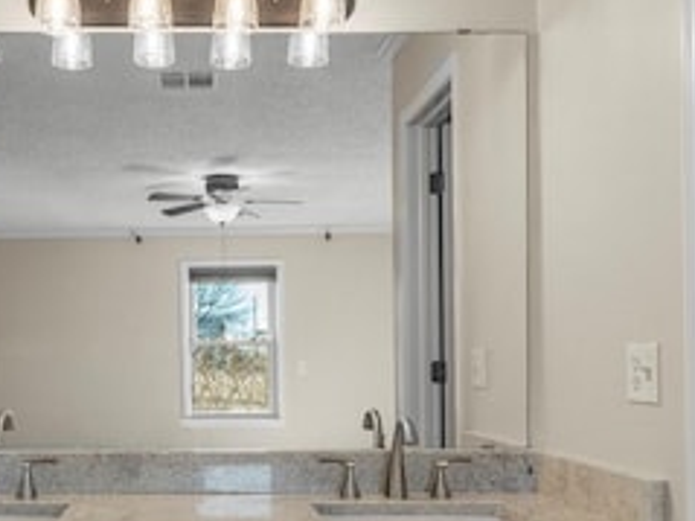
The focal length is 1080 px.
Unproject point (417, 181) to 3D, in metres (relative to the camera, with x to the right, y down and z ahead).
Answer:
(0.16, -0.19, 2.72)

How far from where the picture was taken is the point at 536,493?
2.60 metres

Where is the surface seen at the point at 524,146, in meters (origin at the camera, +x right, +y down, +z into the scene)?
(0.41, -0.26, 2.71)

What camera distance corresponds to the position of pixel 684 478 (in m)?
1.93

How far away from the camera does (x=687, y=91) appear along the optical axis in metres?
1.96

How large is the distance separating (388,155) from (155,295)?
0.67 m

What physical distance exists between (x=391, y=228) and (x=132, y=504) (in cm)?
92

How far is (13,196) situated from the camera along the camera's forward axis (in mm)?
2602

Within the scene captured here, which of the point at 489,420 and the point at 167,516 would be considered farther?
the point at 489,420

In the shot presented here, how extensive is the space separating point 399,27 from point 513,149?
0.40 metres

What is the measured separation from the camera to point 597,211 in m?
2.34

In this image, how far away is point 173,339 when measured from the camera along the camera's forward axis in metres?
2.66

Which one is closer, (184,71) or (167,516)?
(167,516)

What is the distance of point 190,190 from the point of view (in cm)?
271

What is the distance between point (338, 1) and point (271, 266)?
64cm

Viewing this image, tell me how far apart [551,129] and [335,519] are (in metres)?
1.02

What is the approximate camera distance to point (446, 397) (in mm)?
2674

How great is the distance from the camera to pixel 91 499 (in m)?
2.47

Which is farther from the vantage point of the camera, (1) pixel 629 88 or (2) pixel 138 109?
(2) pixel 138 109

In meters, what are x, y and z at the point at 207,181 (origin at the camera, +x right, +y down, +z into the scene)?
(-0.35, -0.19, 2.71)

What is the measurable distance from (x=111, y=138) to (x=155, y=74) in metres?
0.19
